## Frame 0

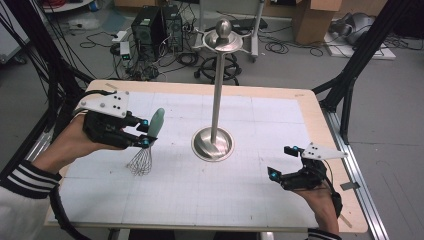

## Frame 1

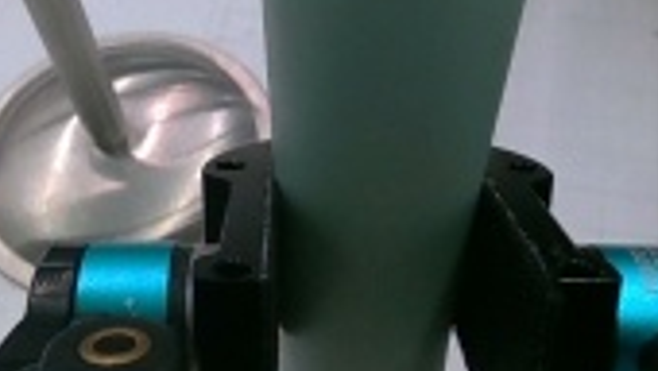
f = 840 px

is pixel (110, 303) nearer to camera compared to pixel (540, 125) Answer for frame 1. yes
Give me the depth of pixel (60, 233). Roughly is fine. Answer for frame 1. 362 millimetres
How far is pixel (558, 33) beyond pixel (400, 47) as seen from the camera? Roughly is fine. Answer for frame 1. 346 millimetres
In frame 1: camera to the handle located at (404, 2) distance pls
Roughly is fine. 74 millimetres
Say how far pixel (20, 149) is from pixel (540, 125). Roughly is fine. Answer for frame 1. 243 millimetres
